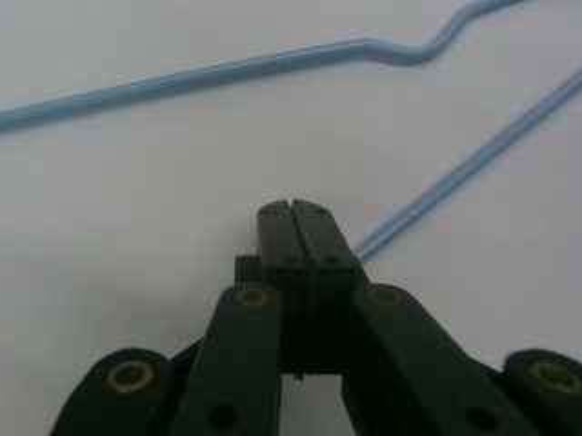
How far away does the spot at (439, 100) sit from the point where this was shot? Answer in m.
0.127 m
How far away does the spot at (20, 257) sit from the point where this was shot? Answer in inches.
4.2 in
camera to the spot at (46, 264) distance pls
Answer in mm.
107 mm
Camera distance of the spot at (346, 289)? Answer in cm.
7.7 cm
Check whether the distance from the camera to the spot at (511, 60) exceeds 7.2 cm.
Yes
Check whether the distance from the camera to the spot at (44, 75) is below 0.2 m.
Yes
